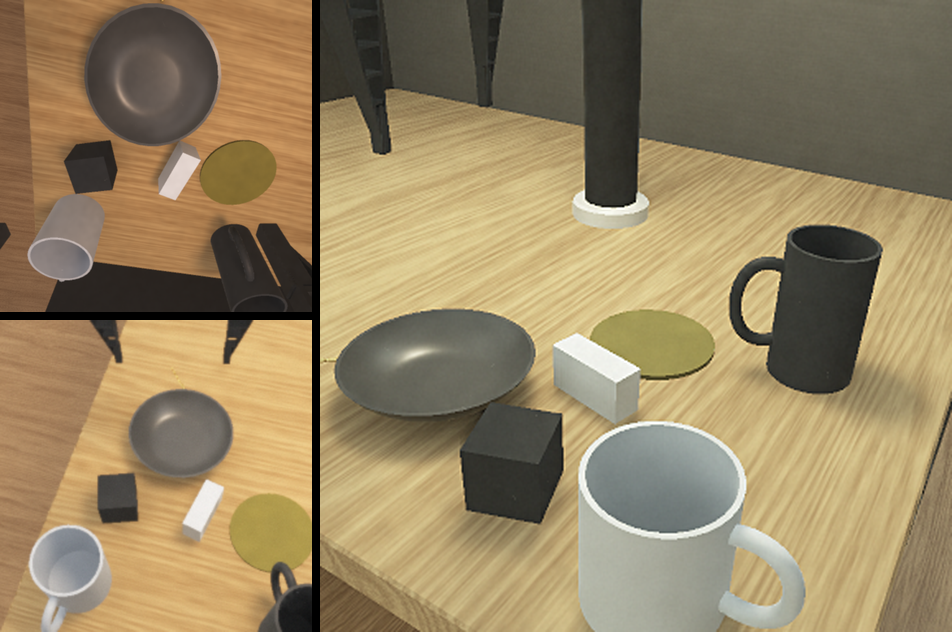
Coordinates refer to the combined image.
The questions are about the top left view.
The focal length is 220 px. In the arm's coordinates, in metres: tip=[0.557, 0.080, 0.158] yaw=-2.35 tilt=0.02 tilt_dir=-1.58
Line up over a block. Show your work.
Block: pixel (178, 170)
Where the gripper would land: (145, 104)
Offset right in the image ≈ 0.039 m
Offset up in the image ≈ -0.072 m
Image right, in the arm's axes = (cos(yaw), sin(yaw)) = (cos(-2.35), sin(-2.35)) = (-0.703, -0.711)
Image up, in the arm's axes = (-sin(yaw), cos(yaw)) = (0.711, -0.703)
Move = offset right · image right + offset up · image up = 0.039 · (-0.703, -0.711) + (-0.072) · (0.711, -0.703) = (-0.079, 0.023) m
Goal = tip + move = (0.557, 0.080) + (-0.079, 0.023) = (0.478, 0.103) m
Distance to move = √((-0.079)² + 0.023²) = 0.082 m
Lined up to begin with (within 0.02 m)? 0.082 ≥ 0.02, so no
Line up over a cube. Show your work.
Cube: pixel (91, 167)
Where the gripper would land: (145, 104)
Offset right in the image ≈ -0.060 m
Offset up in the image ≈ -0.060 m
Image right, in the arm's axes = (cos(yaw), sin(yaw)) = (cos(-2.35), sin(-2.35)) = (-0.703, -0.711)
Image up, in the arm's axes = (-sin(yaw), cos(yaw)) = (0.711, -0.703)
Move = offset right · image right + offset up · image up = -0.060 · (-0.703, -0.711) + (-0.060) · (0.711, -0.703) = (0.000, 0.085) m
Goal = tip + move = (0.557, 0.080) + (0.000, 0.085) = (0.557, 0.165) m
Distance to move = √(0.000² + 0.085²) = 0.085 m
Lined up to begin with (within 0.02 m)? 0.085 ≥ 0.02, so no
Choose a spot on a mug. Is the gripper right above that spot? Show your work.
Mug: pixel (73, 226)
Where the gripper would land: (145, 104)
Offset right in the image ≈ -0.090 m
Offset up in the image ≈ -0.135 m
Image right, in the arm's axes = (cos(yaw), sin(yaw)) = (cos(-2.35), sin(-2.35)) = (-0.703, -0.711)
Image up, in the arm's axes = (-sin(yaw), cos(yaw)) = (0.711, -0.703)
Move = offset right · image right + offset up · image up = -0.090 · (-0.703, -0.711) + (-0.135) · (0.711, -0.703) = (-0.033, 0.159) m
Goal = tip + move = (0.557, 0.080) + (-0.033, 0.159) = (0.524, 0.239) m
Distance to move = √((-0.033)² + 0.159²) = 0.162 m
Lined up (within 0.02 m)? 0.162 ≥ 0.02, so no
